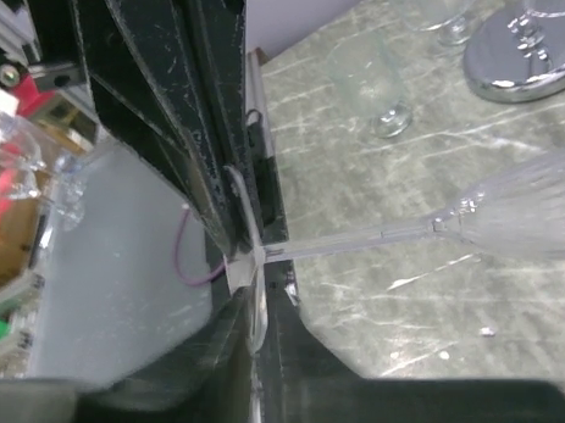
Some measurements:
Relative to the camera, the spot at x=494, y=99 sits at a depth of 0.540m.
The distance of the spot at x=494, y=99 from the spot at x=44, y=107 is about 1.199m.
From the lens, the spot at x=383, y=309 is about 0.480m away.
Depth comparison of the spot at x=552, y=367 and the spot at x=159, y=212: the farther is the spot at x=159, y=212.
